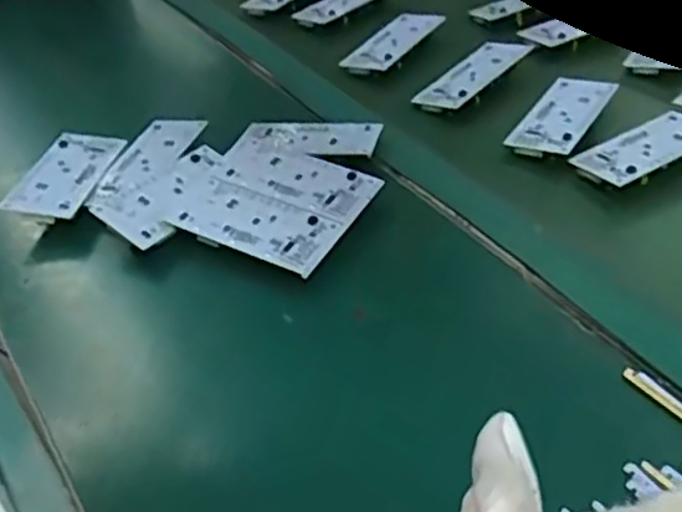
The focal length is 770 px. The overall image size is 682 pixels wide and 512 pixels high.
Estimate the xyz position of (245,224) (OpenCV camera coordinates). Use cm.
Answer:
(-6.7, -2.3, 55.1)

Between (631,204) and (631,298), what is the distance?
0.337 ft

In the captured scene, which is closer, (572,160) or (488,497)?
(488,497)

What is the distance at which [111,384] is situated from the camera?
2.036ft

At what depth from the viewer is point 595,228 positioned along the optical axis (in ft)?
1.745

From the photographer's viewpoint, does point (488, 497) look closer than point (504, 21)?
Yes

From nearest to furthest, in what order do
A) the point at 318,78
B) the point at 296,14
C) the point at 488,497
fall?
1. the point at 488,497
2. the point at 318,78
3. the point at 296,14

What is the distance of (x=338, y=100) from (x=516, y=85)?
0.534 feet

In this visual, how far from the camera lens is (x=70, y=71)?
114.4 centimetres

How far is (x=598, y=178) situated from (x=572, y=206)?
0.035 metres

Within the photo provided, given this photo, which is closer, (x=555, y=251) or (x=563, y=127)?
(x=555, y=251)

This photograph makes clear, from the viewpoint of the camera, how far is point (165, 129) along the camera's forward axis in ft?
2.181

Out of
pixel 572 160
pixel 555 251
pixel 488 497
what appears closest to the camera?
pixel 488 497

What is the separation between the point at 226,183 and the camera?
0.584m

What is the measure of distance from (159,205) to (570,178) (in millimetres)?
308

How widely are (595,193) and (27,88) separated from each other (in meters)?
0.885

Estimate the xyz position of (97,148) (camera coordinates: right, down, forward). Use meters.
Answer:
(-0.204, -0.090, 0.661)

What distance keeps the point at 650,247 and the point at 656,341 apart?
88mm

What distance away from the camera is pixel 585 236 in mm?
526

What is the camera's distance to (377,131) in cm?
62.9

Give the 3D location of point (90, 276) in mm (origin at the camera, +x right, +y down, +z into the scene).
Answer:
(-192, 16, 606)

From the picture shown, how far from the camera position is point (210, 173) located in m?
0.596

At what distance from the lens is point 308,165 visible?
59.2cm
